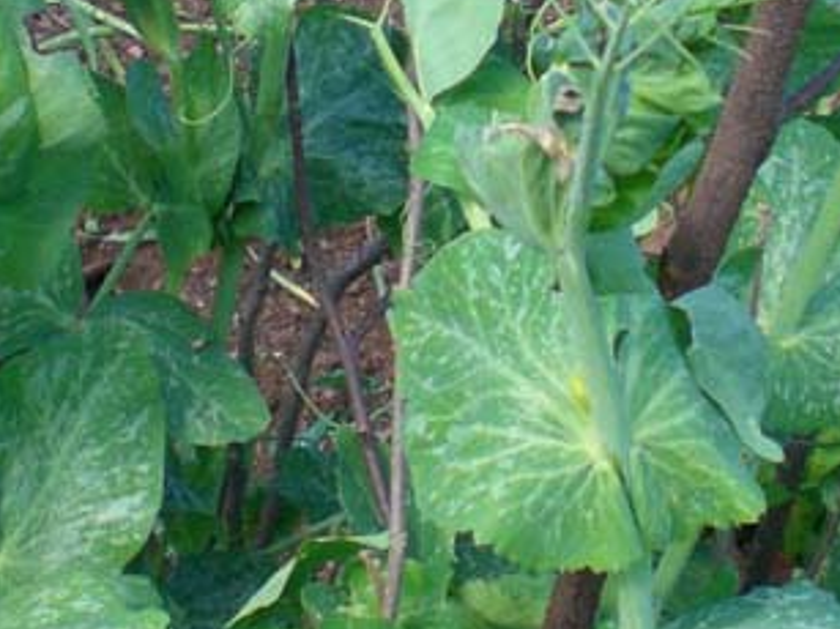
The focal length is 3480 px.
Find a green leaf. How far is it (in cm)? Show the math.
Position in the image: (507, 411)
Endpoints: (444, 250), (567, 567)
Span in the image = √((567 - 444)² + (567 - 250)²) = 340 px
True span ≈ 7.0 cm
Distance from the camera = focal length × true span / span in the image = 3480 × 7.0 / 340 = 71.6 cm
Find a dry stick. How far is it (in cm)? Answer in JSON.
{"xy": [414, 124], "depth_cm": 77.6}
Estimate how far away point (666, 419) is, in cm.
70.9
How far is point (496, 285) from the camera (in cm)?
72.1
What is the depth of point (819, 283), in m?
0.80
